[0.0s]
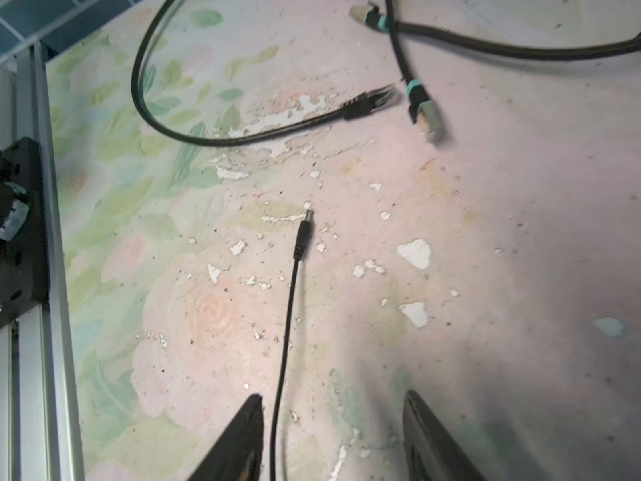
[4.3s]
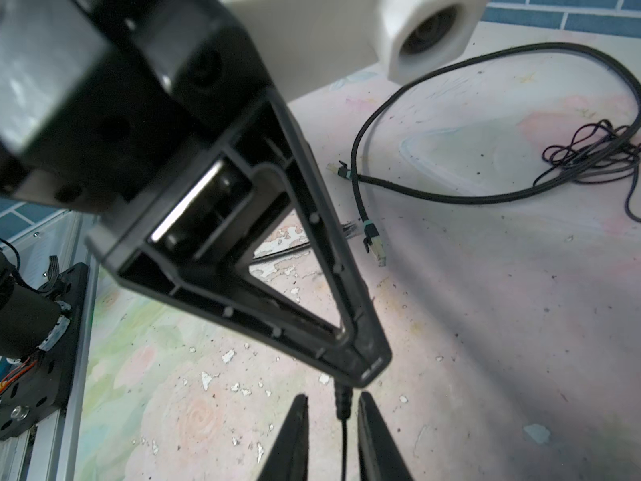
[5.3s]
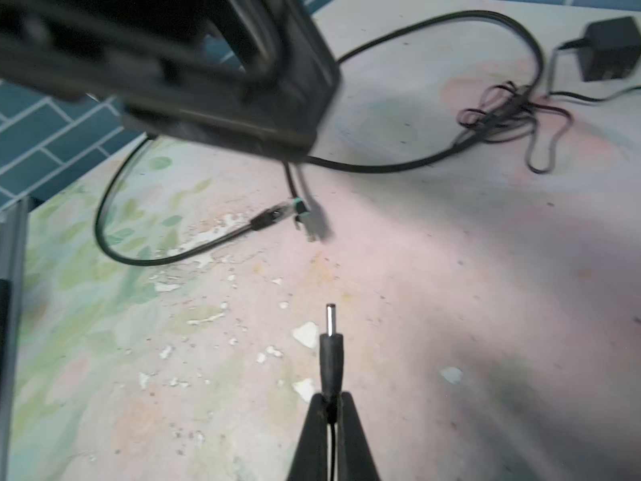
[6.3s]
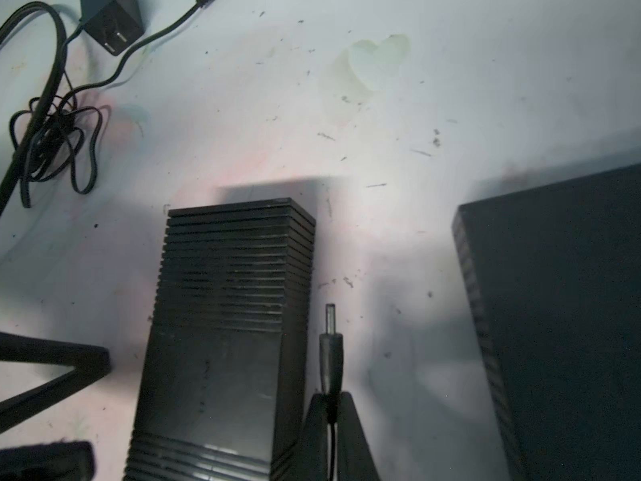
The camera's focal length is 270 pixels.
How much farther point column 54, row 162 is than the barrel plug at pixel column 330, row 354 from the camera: 14.2 centimeters.
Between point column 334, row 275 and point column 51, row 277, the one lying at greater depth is point column 51, row 277.
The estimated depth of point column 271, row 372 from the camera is 9.7 centimeters.
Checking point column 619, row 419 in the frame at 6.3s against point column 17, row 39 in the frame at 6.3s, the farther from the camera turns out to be point column 17, row 39 in the frame at 6.3s.
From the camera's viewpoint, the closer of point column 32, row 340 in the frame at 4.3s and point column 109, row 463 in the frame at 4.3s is point column 109, row 463 in the frame at 4.3s.
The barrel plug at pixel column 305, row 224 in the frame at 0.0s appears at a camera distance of 18.9 centimeters.
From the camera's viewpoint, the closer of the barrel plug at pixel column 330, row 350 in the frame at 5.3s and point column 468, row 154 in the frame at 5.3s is the barrel plug at pixel column 330, row 350 in the frame at 5.3s.
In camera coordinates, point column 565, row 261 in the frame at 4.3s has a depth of 19.3 centimeters.
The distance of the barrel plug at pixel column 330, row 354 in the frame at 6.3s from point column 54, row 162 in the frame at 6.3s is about 28.0 centimeters.
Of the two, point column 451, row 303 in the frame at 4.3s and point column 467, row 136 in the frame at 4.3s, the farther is point column 467, row 136 in the frame at 4.3s.
